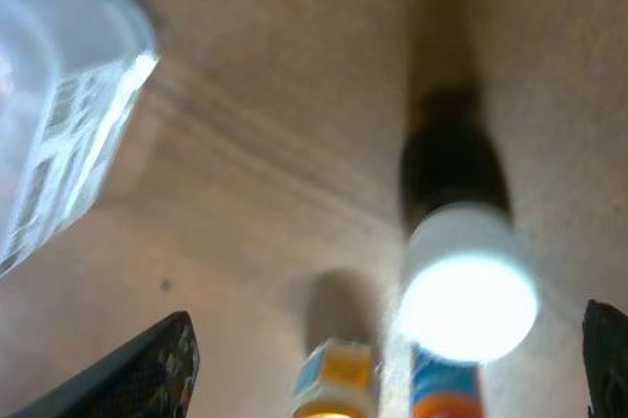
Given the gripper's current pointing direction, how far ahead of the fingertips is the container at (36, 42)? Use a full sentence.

Measured along the approach axis, the fingertips are short of the container at (36, 42) by 47 mm.

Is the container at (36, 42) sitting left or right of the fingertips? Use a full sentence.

Horizontally, the container at (36, 42) is offset from the gripper to the left.

